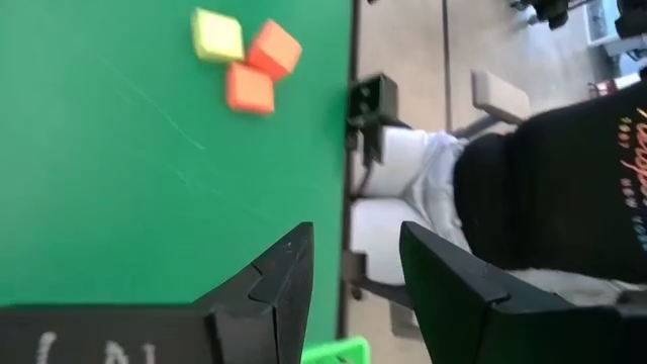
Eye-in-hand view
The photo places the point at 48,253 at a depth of one hundred sixty-six millimetres.
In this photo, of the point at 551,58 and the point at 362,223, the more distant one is the point at 551,58.
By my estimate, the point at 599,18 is three thousand five hundred sixty-three millimetres from the camera.
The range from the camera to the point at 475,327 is sixty-two millimetres.
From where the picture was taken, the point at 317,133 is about three hundred millimetres away.
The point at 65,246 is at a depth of one hundred seventy-one millimetres.
